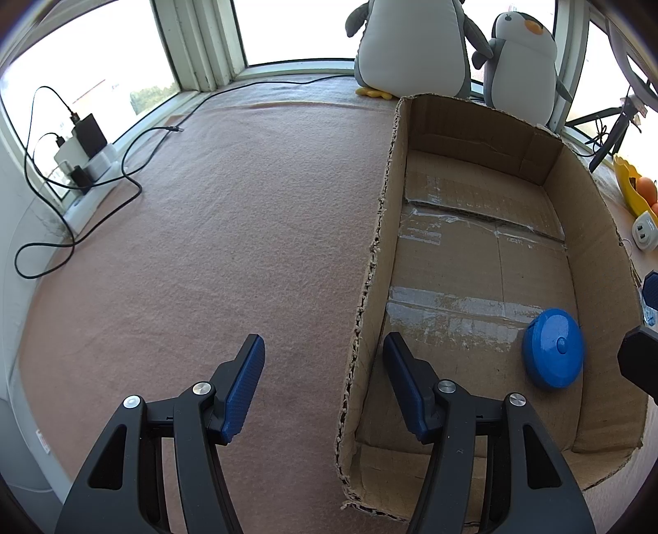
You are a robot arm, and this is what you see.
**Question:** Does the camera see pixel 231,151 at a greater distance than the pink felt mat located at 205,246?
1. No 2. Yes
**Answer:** 2

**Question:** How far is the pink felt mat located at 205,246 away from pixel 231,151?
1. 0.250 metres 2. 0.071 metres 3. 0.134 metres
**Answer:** 3

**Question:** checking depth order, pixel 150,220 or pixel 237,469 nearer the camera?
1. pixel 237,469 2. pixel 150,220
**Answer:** 1

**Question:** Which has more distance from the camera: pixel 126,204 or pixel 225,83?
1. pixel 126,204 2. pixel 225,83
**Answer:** 2

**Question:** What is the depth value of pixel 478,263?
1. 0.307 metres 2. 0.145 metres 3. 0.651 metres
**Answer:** 2

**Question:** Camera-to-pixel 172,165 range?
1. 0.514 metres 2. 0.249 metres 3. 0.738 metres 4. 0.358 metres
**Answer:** 2

